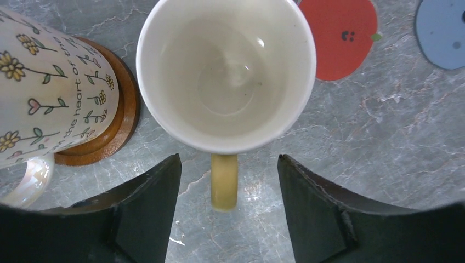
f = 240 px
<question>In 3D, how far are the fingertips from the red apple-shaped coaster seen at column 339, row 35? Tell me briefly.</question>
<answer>6.2 in.</answer>
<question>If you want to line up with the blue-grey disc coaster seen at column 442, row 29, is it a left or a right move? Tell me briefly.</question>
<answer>Confirmed: right.</answer>
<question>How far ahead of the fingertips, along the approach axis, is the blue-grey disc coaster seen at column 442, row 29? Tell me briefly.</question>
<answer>The blue-grey disc coaster seen at column 442, row 29: 5.0 in.</answer>
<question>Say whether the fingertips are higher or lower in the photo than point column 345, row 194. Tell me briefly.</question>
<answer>In the photo, the fingertips appear higher than point column 345, row 194.</answer>
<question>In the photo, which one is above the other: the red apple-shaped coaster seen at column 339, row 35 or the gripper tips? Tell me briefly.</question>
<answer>In the photo, the red apple-shaped coaster seen at column 339, row 35 is above the gripper tips.</answer>
